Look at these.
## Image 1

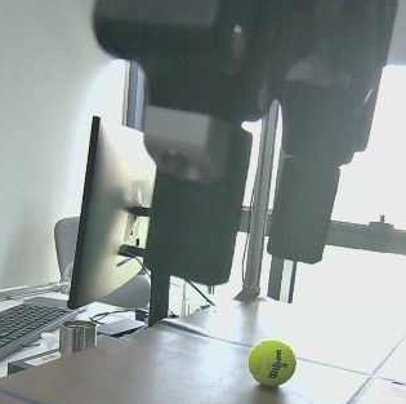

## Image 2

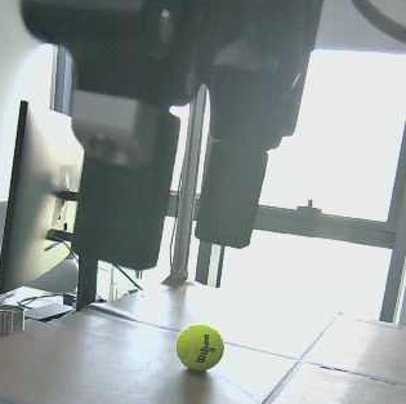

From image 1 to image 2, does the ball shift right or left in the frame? left
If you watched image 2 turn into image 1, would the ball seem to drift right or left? right
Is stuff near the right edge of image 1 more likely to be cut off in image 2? no
